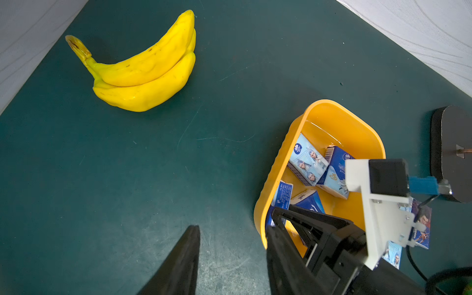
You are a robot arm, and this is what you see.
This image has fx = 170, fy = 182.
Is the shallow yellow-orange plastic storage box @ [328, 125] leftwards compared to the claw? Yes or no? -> No.
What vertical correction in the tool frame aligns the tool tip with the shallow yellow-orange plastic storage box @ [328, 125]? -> Down 2.4 cm.
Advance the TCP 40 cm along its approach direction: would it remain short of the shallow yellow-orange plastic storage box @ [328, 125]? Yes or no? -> No.
